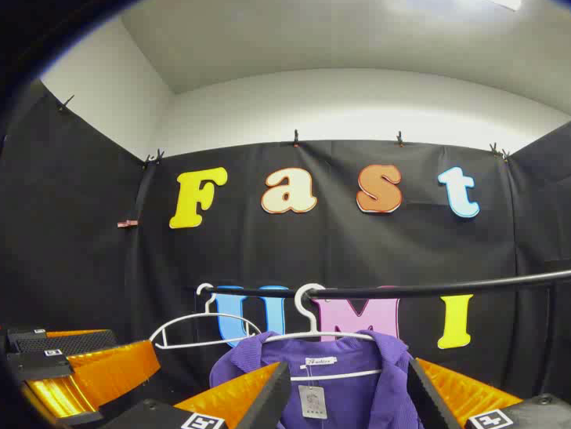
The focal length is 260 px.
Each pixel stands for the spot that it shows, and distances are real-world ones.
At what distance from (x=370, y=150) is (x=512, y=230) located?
2.674ft

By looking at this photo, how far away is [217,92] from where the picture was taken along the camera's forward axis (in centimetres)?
185.7

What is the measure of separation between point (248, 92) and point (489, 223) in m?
1.933

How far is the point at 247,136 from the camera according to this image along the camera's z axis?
1.584 meters

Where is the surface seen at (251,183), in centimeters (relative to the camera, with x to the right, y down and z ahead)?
(-15.3, -15.2, 108.6)

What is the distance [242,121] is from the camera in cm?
165.3

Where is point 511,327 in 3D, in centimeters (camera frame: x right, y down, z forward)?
(91.6, 51.4, 61.7)

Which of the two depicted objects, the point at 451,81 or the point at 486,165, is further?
the point at 451,81

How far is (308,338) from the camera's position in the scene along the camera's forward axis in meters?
0.751

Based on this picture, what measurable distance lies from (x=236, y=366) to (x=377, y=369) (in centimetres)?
24.5

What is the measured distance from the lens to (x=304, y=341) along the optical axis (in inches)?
15.25

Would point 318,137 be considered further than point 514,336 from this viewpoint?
Yes

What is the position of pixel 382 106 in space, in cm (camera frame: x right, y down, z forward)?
(62.2, -89.4, 153.1)

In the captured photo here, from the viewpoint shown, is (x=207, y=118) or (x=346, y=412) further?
(x=207, y=118)

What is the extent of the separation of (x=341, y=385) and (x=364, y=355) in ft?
0.260

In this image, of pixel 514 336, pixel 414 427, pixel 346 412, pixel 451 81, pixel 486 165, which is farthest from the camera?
pixel 451 81

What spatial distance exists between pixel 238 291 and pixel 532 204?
4.294ft

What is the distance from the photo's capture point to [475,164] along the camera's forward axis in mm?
986

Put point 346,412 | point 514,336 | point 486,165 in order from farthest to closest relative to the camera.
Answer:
point 486,165 → point 514,336 → point 346,412

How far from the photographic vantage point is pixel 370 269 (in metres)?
0.868

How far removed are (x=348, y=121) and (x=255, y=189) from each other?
88.3 cm

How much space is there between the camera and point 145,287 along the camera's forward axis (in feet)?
3.194

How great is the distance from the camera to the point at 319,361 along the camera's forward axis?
0.360 meters
